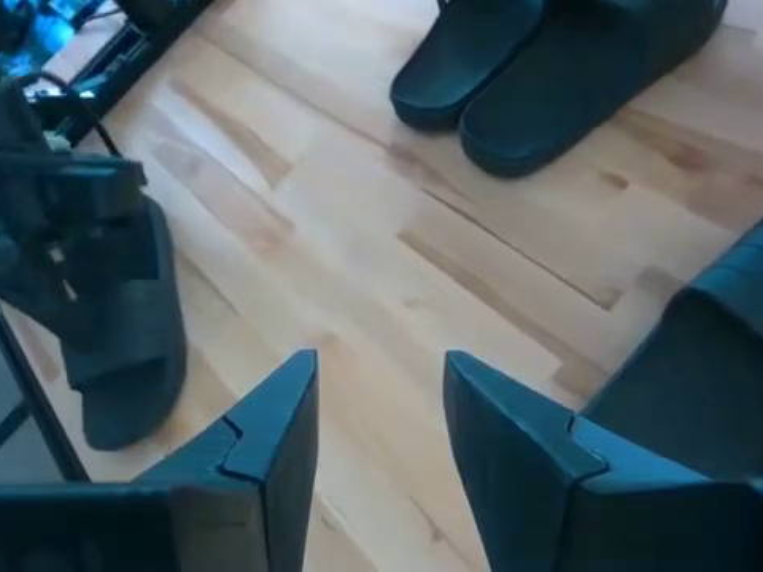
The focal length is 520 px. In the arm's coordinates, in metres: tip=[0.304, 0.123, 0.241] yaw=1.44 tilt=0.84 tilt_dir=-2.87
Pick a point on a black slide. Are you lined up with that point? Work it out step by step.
Black slide: pixel (612, 42)
Where the gripper would land if lowered vertically: (522, 459)
Gap right in the image ~ 0.102 m
Gap up in the image ~ 0.289 m
Image right, in the arm's axes = (cos(yaw), sin(yaw)) = (cos(1.44), sin(1.44)) = (0.130, 0.991)
Image up, in the arm's axes = (-sin(yaw), cos(yaw)) = (-0.991, 0.130)
Move = gap right * image right + gap up * image up = 0.102 * (0.130, 0.991) + 0.289 * (-0.991, 0.130) = (-0.273, 0.139) m
New position = tip + move = (0.304, 0.123) + (-0.273, 0.139) = (0.031, 0.262) m
Length of the move = sqrt((-0.273)**2 + 0.139**2) = 0.306 m
Lined up (within 0.02 m)? 0.306 >= 0.02, so no
